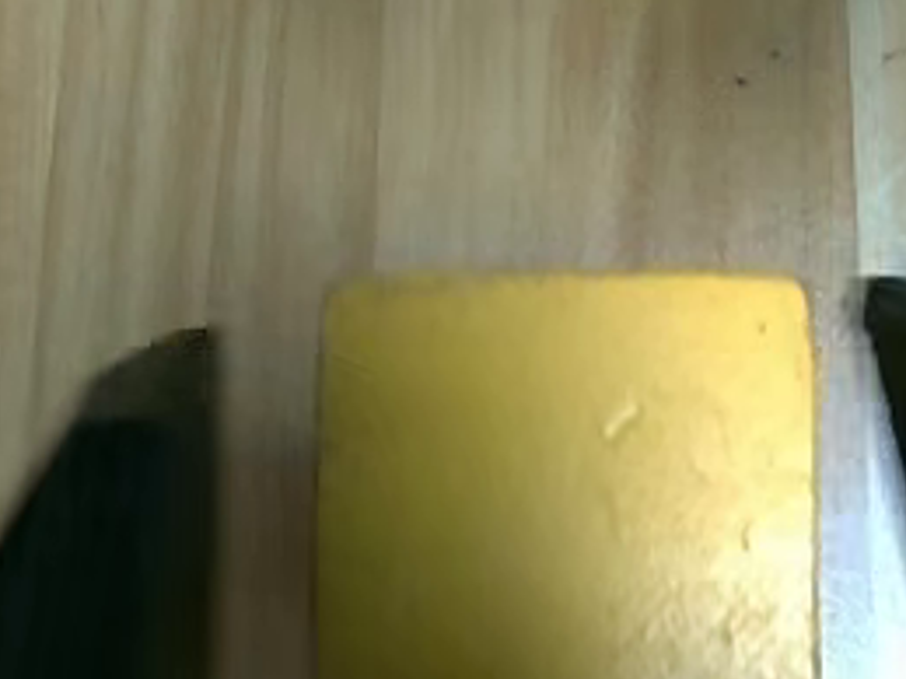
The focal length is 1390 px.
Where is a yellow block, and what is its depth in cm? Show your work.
Position in the image: (564, 463)
Edges: (320, 533), (813, 533)
Size in pixels = 813 - 320 = 493 px
True size ≈ 3.8 cm
Depth = focal length * true size / size in pixels = 1390 * 3.8 / 493 = 10.7 cm
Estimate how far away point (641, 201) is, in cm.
23.4
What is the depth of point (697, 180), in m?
0.23
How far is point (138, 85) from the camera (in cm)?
24.7
